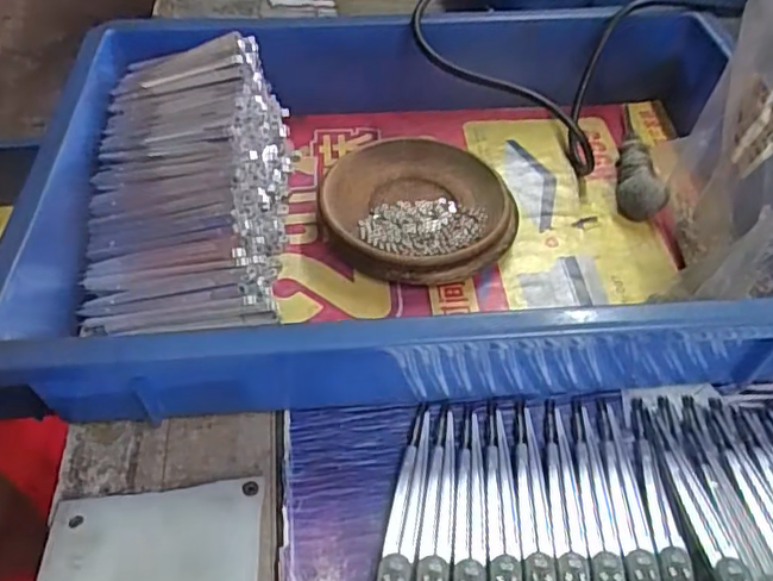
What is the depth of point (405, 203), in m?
0.410
